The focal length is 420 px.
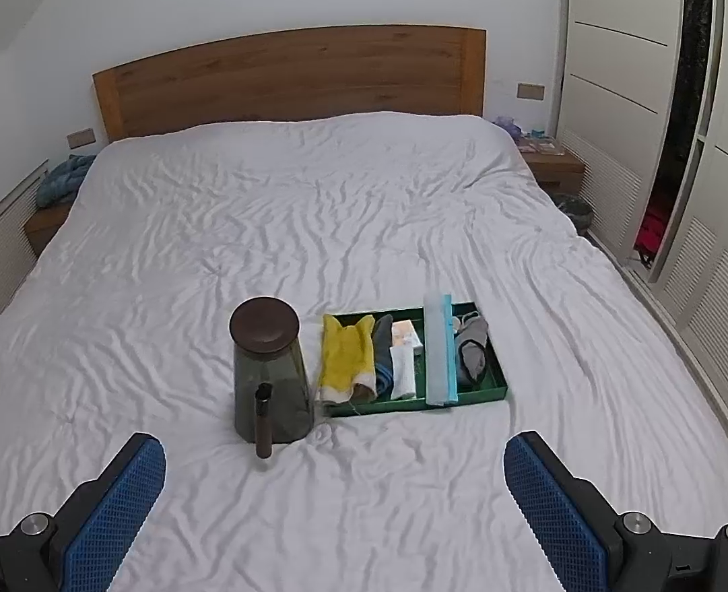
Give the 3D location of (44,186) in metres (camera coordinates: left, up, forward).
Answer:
(1.581, 0.581, 1.580)

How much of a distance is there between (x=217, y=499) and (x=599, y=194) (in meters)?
1.980

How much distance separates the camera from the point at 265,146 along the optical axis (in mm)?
1433

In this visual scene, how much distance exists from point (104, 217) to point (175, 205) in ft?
0.895

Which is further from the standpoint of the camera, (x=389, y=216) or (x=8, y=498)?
(x=389, y=216)

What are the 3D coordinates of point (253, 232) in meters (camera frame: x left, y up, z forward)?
(0.293, 0.171, 1.077)

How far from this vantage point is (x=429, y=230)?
1.065 metres

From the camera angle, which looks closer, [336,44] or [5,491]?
[5,491]

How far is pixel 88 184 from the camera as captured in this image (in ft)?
4.339

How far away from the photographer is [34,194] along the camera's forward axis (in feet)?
5.230

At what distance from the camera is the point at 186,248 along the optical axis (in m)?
1.033

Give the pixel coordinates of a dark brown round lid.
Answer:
(264, 325)

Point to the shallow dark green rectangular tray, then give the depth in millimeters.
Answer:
(498, 388), 648 millimeters

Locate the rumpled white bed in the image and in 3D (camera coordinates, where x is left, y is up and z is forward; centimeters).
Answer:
(261,233), at (26.8, 16.7, 107.0)

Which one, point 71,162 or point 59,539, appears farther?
point 71,162

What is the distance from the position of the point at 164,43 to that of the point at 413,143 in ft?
4.039

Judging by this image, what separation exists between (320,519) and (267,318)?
0.284 m

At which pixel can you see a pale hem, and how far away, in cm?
(335,395), 62.7 cm

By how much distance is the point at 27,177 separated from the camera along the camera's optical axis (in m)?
1.522

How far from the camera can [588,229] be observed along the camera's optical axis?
72.62 inches

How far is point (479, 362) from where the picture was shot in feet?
2.236
